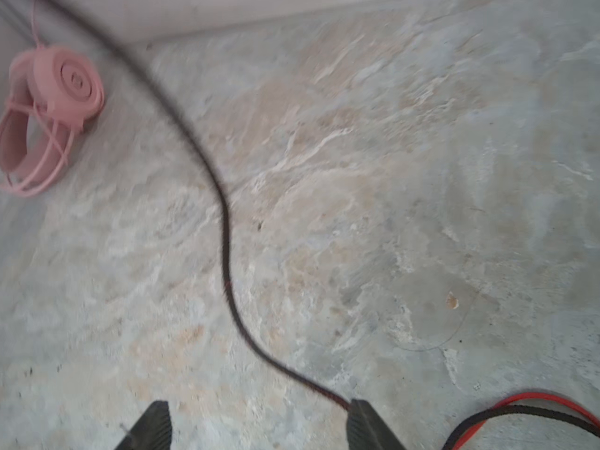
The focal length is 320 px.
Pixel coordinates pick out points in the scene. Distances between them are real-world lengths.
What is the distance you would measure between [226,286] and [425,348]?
0.177 metres

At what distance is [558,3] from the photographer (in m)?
0.330

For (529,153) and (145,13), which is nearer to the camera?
(529,153)

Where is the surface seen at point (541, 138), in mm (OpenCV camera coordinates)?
(187, -64, 283)

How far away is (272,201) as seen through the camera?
33.0 cm

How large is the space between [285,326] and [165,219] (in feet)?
0.642

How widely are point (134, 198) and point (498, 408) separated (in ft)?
1.356

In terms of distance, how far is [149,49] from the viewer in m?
0.525

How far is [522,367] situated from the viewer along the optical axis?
0.738 feet

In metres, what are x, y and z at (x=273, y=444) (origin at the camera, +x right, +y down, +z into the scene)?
(-0.021, 0.160, 0.240)

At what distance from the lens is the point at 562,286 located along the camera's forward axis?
0.781 ft

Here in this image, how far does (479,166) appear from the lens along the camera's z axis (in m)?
0.287

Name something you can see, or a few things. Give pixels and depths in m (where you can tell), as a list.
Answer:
- pink headphones (62,87): 0.427 m
- cable (227,248)

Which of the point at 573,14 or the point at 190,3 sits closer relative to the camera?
the point at 573,14

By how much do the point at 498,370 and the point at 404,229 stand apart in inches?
4.38

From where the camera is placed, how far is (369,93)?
13.76 inches

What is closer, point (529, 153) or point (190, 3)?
point (529, 153)

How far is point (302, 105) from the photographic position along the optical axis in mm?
370
